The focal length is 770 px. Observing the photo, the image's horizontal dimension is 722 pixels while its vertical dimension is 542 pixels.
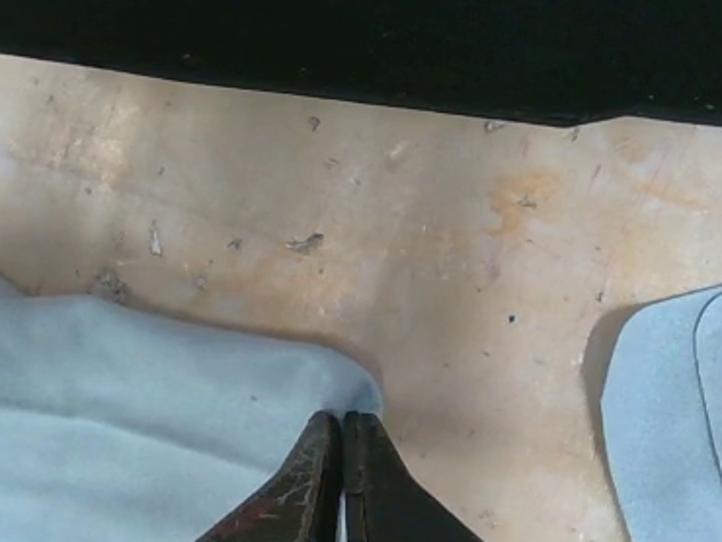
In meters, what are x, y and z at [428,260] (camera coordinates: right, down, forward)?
(0.013, -0.002, 0.146)

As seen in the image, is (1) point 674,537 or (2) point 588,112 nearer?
(2) point 588,112

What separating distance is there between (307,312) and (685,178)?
74 mm

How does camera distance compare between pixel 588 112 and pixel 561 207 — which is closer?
pixel 588 112

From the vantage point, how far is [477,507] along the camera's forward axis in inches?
5.82

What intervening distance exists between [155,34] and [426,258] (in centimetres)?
6.1

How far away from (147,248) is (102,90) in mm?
32

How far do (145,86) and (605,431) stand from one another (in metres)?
0.111

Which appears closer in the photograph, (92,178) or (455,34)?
(455,34)

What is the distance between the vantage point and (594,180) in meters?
0.140

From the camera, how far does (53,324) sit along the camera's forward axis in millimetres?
154

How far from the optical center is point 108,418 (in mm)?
155

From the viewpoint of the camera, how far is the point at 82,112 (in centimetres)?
15.6

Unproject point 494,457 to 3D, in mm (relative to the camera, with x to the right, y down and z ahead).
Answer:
(26, 36, 147)

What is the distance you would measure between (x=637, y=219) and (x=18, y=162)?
0.123 m

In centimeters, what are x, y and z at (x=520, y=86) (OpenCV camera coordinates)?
(2.3, -2.6, 11.1)

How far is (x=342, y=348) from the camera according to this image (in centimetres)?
15.0

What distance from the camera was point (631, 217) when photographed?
14.0cm

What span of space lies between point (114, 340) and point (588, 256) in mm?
93

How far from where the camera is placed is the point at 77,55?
116mm

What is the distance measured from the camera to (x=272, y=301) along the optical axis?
0.152 metres
